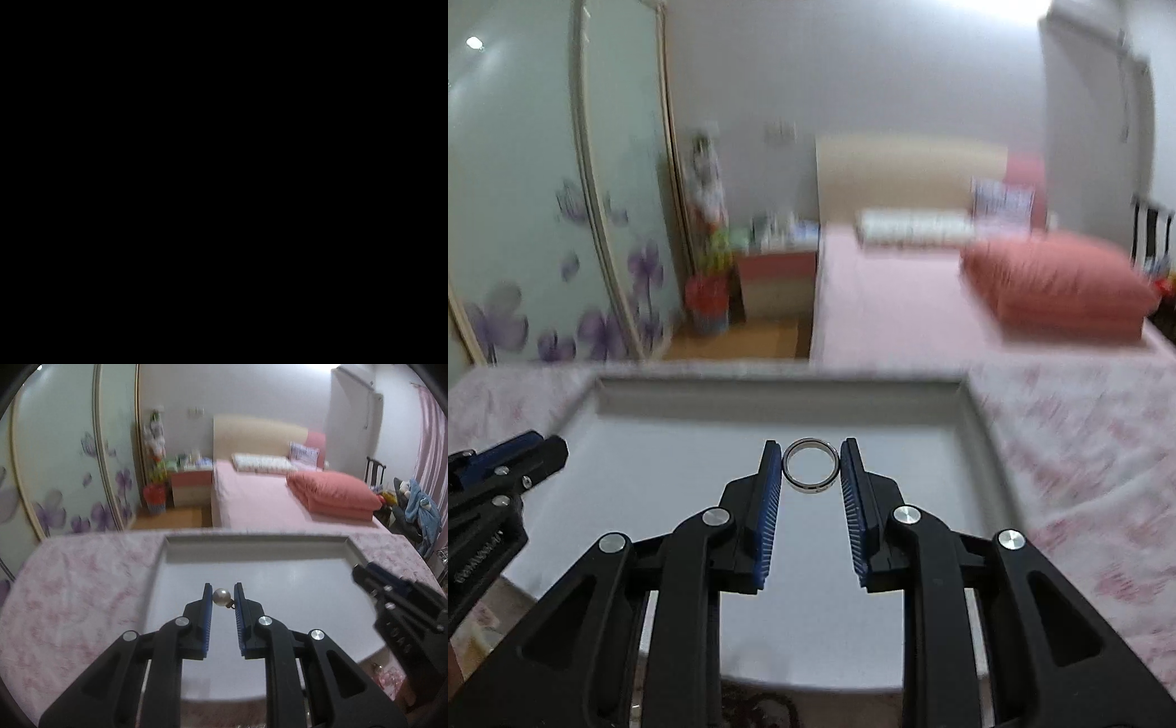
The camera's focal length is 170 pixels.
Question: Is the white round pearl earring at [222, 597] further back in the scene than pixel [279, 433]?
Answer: No.

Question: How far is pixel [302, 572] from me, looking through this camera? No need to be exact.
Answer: 0.24 meters.

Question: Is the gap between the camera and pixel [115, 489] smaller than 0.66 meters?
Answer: No.

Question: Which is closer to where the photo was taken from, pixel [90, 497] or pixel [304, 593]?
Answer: Pixel [304, 593].

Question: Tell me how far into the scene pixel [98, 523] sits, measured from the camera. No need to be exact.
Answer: 1.07 meters.

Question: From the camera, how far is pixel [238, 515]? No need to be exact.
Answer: 0.97 meters.

